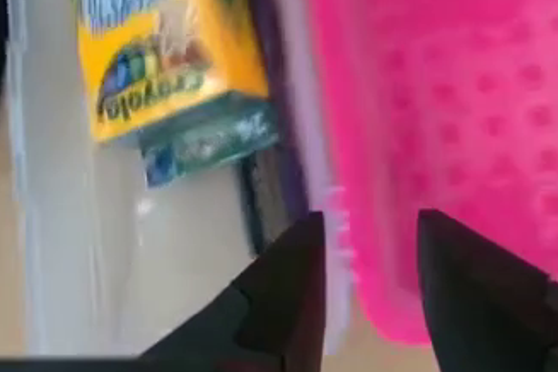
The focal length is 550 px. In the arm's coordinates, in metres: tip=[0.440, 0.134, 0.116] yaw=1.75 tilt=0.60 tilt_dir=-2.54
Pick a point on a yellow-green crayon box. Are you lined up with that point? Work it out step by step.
Yellow-green crayon box: pixel (161, 7)
Going straight down, the gripper lands at: (423, 241)
Offset right in the image ≈ -0.094 m
Offset up in the image ≈ 0.088 m
Image right, in the arm's axes = (cos(yaw), sin(yaw)) = (cos(1.75), sin(1.75)) = (-0.178, 0.984)
Image up, in the arm's axes = (-sin(yaw), cos(yaw)) = (-0.984, -0.178)
Move = offset right × image right + offset up × image up = -0.094 × (-0.178, 0.984) + 0.088 × (-0.984, -0.178) = (-0.070, -0.108) m
Goal = tip + move = (0.440, 0.134) + (-0.070, -0.108) = (0.370, 0.026) m
Distance to move = √((-0.070)² + (-0.108)²) = 0.129 m
Lined up (within 0.02 m)? 0.129 ≥ 0.02, so no
